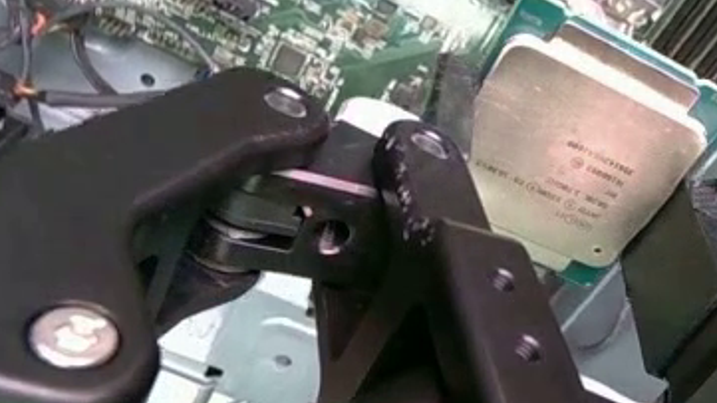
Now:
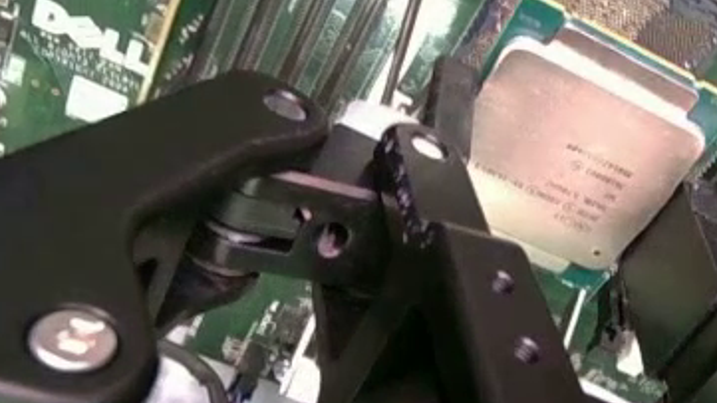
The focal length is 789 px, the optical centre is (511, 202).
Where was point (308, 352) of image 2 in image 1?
hidden
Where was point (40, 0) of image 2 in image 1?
out of view
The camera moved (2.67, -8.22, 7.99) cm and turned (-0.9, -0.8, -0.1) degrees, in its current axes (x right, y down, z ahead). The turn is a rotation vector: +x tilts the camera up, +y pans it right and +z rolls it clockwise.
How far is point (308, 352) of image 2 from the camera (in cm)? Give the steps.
Same point in image 1: hidden, so can't triangulate
Depth: about 24.2 cm
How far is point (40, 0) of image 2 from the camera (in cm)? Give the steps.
Same point in image 1: out of view, so can't triangulate
Depth: about 17.5 cm
